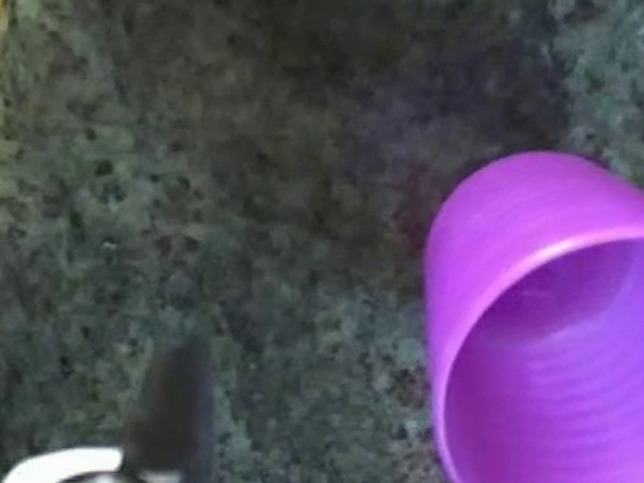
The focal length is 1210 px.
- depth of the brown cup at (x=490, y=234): brown cup not visible
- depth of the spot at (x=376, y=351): 33.3cm
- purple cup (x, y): (x=618, y=371)
